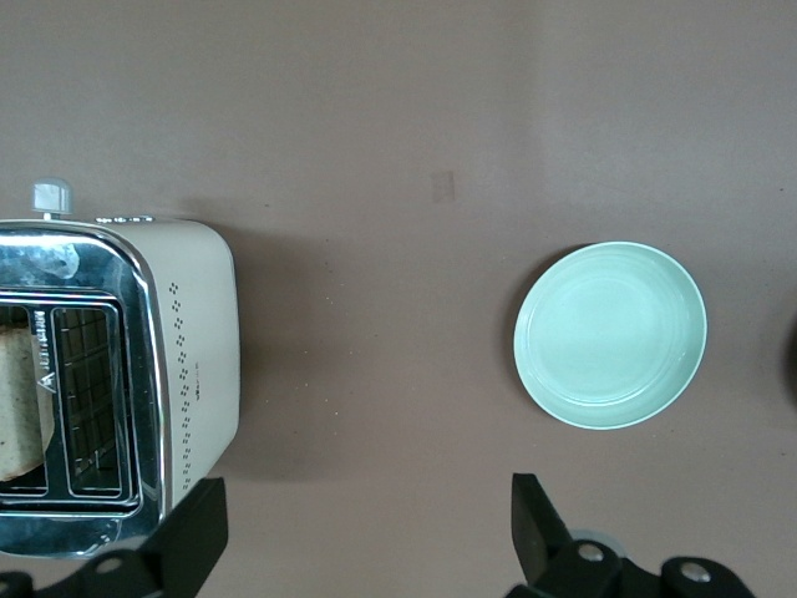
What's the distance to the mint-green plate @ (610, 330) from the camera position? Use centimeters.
50.8 cm
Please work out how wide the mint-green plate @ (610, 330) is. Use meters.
0.200 m
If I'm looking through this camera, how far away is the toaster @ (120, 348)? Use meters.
0.325 m
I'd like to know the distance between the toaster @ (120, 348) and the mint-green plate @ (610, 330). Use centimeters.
45.0 cm
